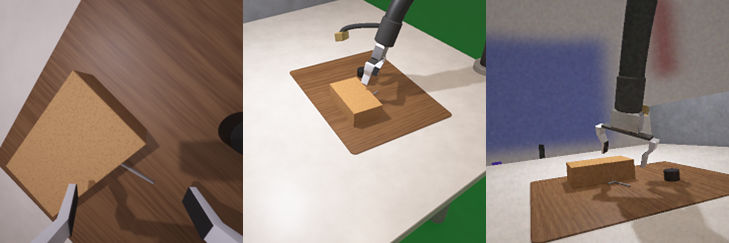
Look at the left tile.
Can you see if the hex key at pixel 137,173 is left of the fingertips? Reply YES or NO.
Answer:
NO
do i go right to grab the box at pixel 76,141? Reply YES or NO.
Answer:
NO
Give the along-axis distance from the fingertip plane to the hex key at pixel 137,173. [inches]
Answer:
1.8 in
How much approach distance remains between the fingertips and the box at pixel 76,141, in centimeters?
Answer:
3.2 cm
